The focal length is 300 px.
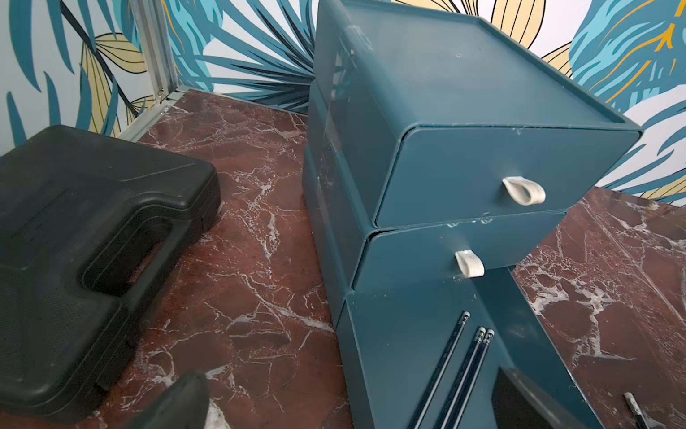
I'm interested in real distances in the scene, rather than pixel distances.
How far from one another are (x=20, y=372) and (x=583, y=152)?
15.02 inches

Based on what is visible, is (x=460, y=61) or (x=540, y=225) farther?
(x=540, y=225)

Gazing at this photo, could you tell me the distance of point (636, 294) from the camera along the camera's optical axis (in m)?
0.417

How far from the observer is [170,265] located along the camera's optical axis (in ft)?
0.946

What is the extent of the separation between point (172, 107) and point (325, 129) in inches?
14.25

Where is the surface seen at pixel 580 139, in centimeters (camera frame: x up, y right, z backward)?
(4.5, 15.1, -18.7)

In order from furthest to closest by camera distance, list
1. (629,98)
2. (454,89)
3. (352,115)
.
1. (629,98)
2. (352,115)
3. (454,89)

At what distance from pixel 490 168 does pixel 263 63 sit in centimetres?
48.4

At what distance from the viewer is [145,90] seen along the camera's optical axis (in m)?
0.555

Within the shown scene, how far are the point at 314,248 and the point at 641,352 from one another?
412 millimetres

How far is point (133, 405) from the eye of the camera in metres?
0.241

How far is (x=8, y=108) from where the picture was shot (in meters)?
0.339

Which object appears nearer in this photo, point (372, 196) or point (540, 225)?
point (372, 196)

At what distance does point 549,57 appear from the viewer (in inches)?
19.05

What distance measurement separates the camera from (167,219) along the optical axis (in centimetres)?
30.4

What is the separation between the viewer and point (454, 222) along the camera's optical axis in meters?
0.216

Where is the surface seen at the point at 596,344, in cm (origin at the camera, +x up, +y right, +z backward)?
(-14.5, 30.3, -35.2)

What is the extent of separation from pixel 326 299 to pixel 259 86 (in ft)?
1.374

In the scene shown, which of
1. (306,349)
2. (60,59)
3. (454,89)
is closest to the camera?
(454,89)

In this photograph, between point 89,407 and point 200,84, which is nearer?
point 89,407

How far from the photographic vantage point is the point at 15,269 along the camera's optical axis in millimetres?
228

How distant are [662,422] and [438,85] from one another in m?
0.407

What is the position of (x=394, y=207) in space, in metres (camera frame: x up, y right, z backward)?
(0.004, 0.032, -0.185)
